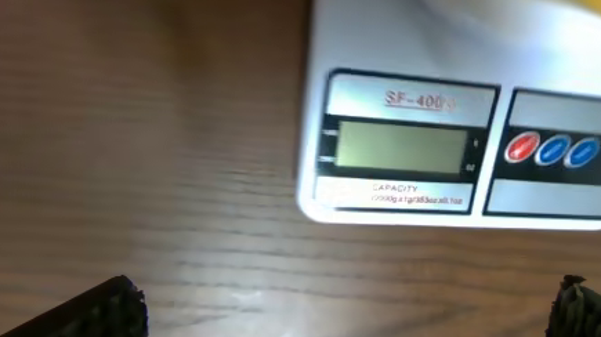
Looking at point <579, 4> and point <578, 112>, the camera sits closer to point <579, 4>.
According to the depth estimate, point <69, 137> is 17.7 centimeters from the camera.
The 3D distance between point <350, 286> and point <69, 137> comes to 12.9 centimeters.
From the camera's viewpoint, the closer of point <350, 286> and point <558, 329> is point <558, 329>.
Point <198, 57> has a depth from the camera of 17.4 centimeters.
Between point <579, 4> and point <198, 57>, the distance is 12.9 centimeters.
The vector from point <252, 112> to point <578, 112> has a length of 13.3 centimeters.
